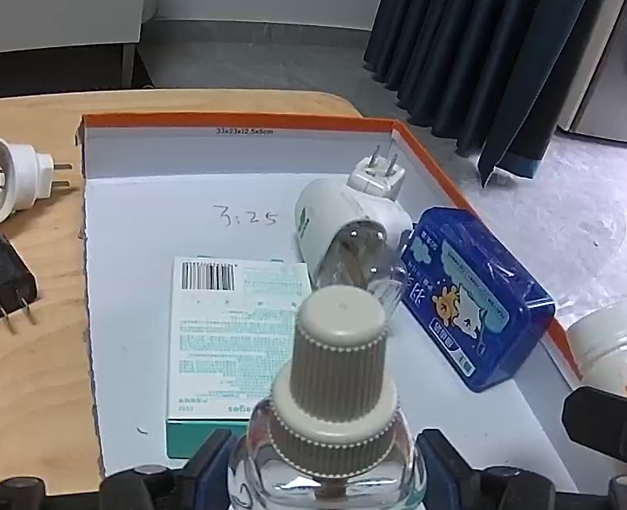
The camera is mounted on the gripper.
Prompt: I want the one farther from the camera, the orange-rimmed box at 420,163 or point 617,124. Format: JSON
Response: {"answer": "point 617,124"}

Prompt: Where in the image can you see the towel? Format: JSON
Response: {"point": null}

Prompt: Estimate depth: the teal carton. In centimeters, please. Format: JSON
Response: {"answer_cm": 25.9}

